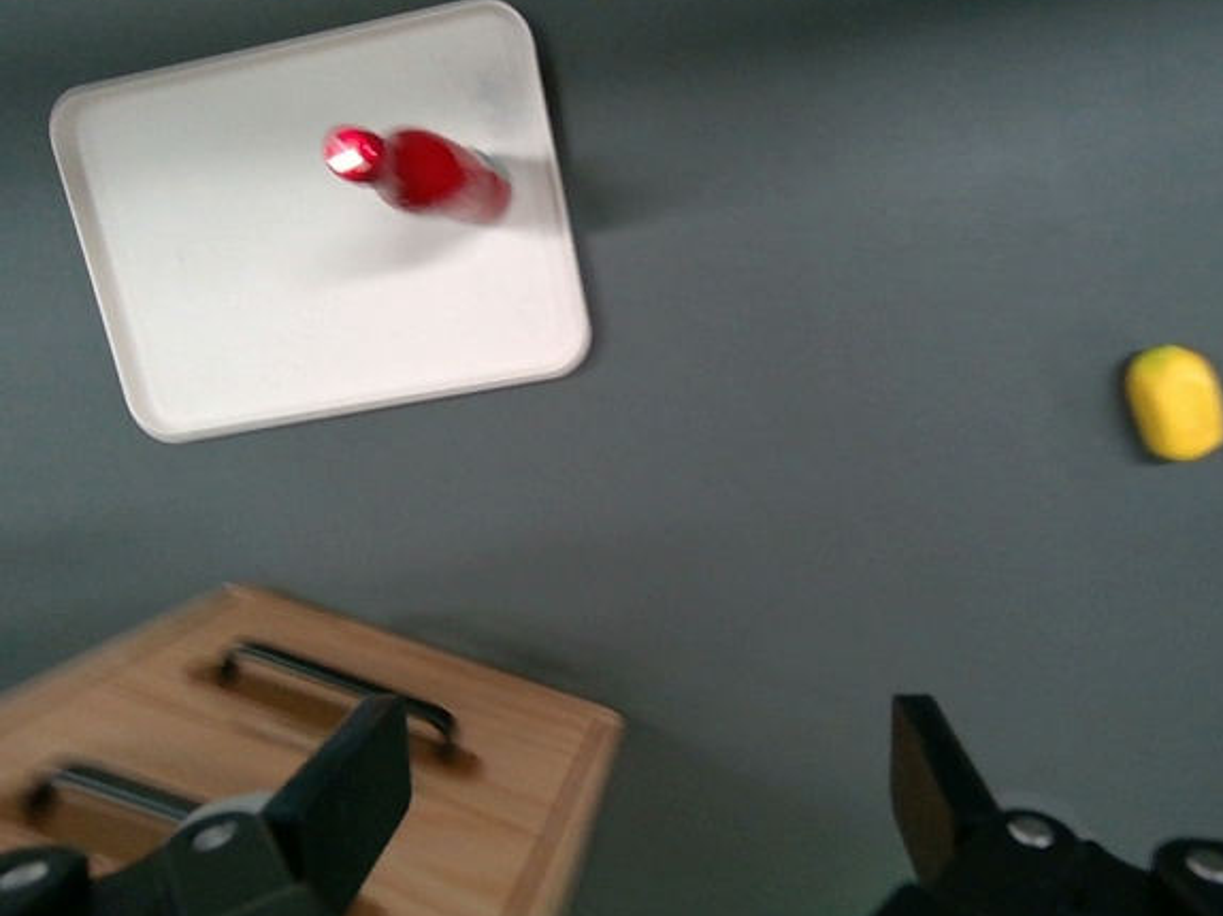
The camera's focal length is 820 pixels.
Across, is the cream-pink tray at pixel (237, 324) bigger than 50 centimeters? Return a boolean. false
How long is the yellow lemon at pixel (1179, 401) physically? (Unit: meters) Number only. 0.083
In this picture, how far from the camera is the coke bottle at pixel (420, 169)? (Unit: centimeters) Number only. 45.3
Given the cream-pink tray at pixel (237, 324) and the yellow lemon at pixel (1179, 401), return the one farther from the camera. cream-pink tray
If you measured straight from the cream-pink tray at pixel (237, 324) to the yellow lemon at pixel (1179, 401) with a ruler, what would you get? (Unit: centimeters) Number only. 68.1
